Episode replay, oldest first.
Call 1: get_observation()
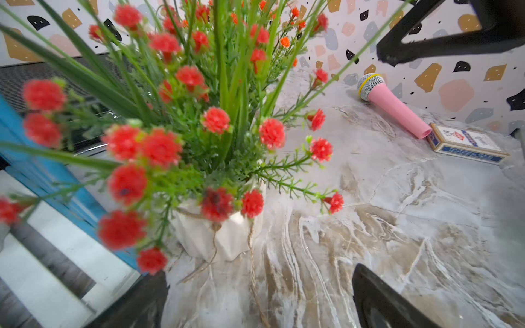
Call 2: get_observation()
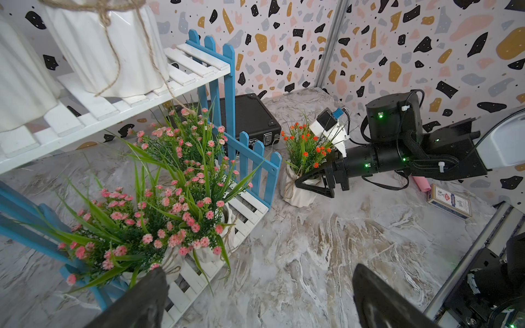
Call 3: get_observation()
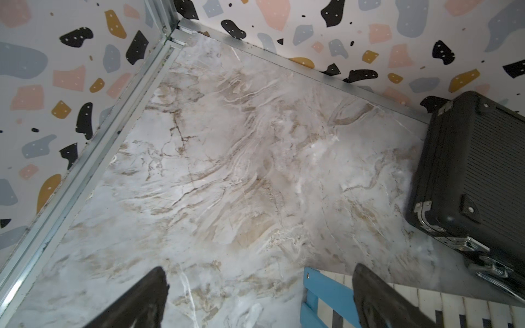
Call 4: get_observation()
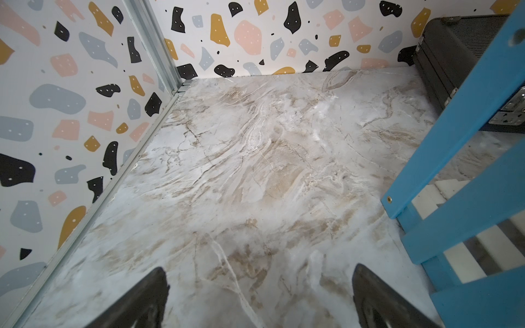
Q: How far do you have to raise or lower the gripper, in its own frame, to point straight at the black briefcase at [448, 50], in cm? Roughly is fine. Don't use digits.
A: Up eleven centimetres.
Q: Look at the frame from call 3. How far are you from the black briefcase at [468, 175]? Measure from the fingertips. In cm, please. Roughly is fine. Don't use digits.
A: Twenty-nine centimetres.
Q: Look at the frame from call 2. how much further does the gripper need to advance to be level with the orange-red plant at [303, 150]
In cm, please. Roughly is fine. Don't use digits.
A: Twenty-eight centimetres.
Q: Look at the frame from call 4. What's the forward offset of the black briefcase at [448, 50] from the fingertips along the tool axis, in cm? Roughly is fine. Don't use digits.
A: Twenty-two centimetres.
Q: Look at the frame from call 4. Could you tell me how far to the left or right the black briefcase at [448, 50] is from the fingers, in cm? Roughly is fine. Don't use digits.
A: Right twenty-five centimetres.
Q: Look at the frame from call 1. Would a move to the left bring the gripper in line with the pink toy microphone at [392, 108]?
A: No.
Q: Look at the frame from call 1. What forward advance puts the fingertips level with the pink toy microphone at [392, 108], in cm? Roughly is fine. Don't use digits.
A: Thirty-one centimetres.
